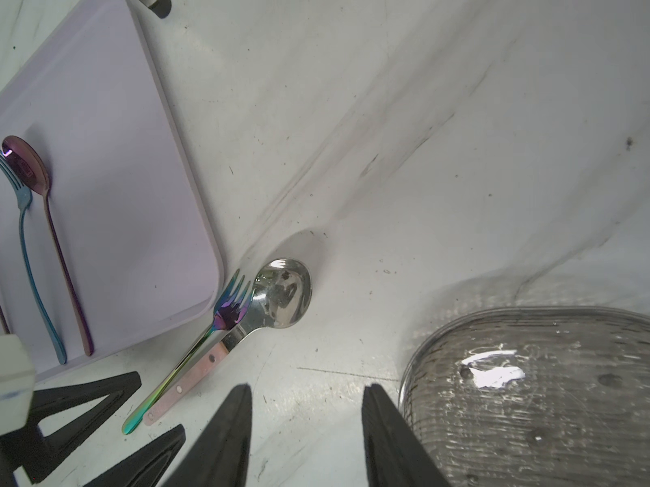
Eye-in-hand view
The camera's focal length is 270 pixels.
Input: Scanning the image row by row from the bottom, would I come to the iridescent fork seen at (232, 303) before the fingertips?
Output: No.
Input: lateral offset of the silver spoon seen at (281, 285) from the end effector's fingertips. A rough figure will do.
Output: Left: 2cm.
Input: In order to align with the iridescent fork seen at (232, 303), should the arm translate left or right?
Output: Left.
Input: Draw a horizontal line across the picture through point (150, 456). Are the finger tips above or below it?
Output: Above.
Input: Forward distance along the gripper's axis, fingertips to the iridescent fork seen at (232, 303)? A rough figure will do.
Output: 10cm.
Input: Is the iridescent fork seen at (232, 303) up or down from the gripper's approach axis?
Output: Down.
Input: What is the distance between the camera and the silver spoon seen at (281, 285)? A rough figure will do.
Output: 17cm.
